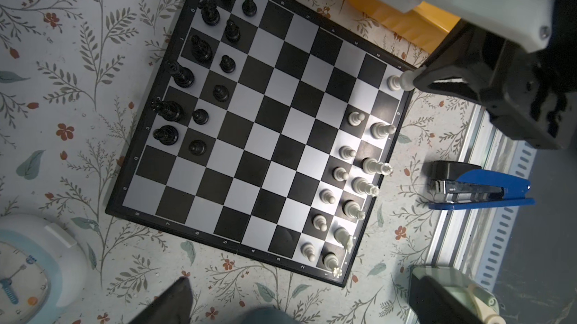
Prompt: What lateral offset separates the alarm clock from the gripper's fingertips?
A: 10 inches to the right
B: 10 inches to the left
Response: B

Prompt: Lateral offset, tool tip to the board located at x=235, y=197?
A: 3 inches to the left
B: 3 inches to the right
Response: A

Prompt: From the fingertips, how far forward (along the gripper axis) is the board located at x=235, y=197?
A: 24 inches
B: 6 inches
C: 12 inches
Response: B

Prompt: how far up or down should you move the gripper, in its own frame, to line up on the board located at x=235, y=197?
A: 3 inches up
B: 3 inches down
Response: B

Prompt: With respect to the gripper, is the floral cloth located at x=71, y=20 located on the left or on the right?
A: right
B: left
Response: B

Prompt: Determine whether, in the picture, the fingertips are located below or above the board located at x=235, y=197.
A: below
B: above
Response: A

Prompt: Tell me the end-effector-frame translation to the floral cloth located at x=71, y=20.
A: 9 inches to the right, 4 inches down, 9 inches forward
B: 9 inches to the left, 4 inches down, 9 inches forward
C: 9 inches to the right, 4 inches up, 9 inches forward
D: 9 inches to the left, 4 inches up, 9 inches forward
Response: D

